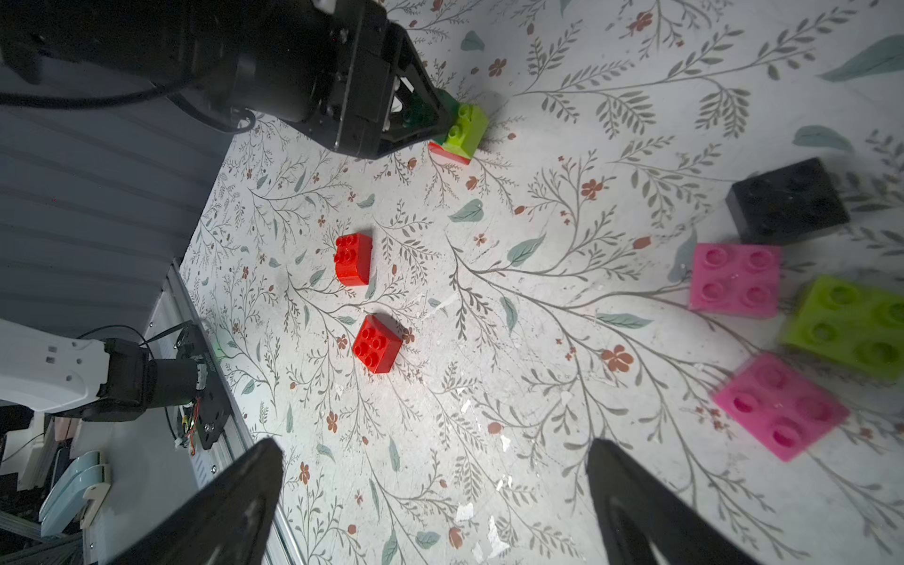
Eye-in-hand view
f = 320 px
Gust hitting the pink square brick at (783,408) on its outward-facing side: would it move left or right in the photo?
A) left
B) right
A
Moving straight at a fixed speed, which of the lime green lego brick at (466,134) or the pink square brick at (783,408) would take the camera fewer seconds to touch?
A) the lime green lego brick
B) the pink square brick
B
If the lime green lego brick at (466,134) is going to bump into the pink square brick at (783,408) by moving sideways, it has to move which way in the picture, left or right?
A) left
B) right
B
If you cropped rows off the bottom of the photo one at a time, which of the pink square brick at (783,408) or the lime green lego brick at (466,134) would disappear first?
A) the lime green lego brick
B) the pink square brick
B
